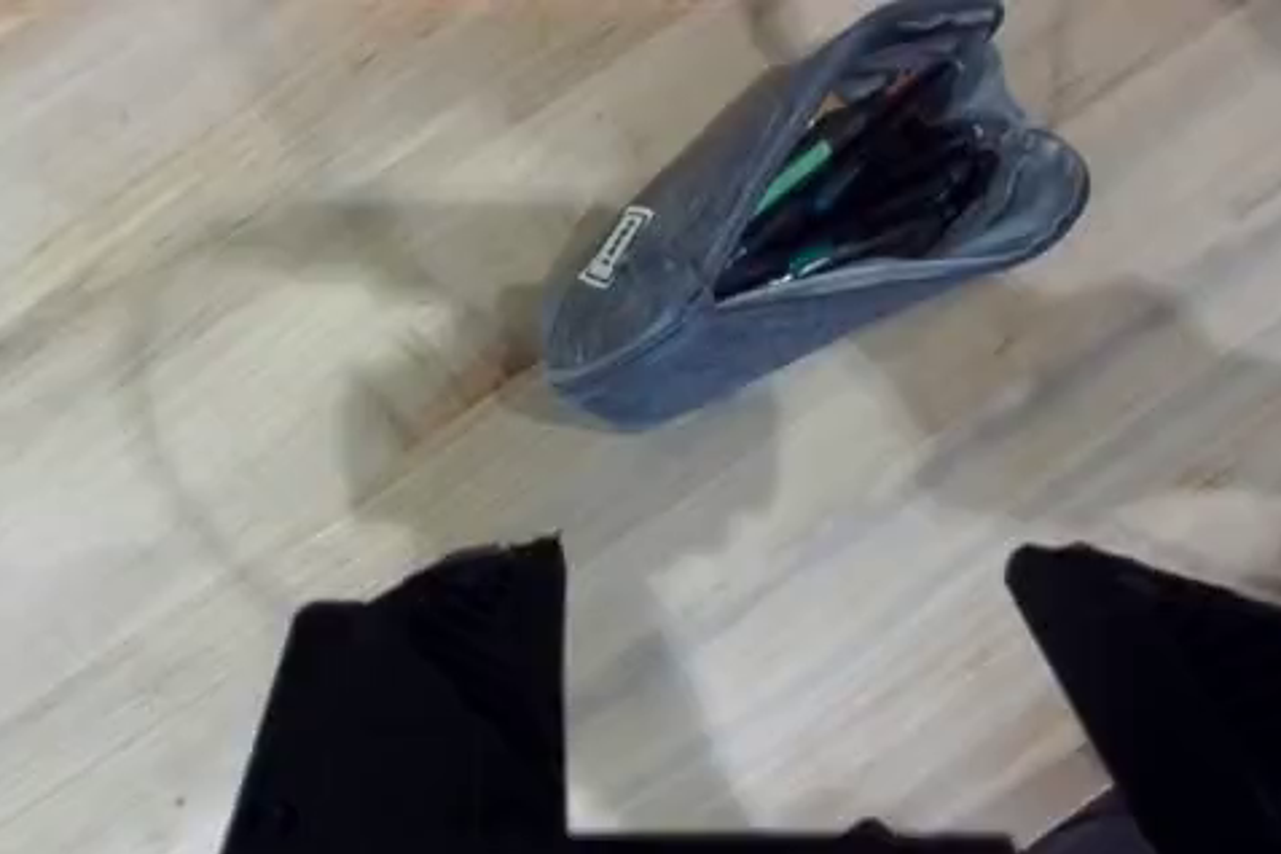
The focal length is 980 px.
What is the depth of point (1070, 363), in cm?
48.3
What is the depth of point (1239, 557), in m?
0.51
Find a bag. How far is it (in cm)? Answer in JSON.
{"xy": [661, 345], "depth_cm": 37.0}
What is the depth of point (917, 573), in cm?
48.7
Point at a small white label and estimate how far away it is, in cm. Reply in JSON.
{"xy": [602, 269], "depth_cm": 40.1}
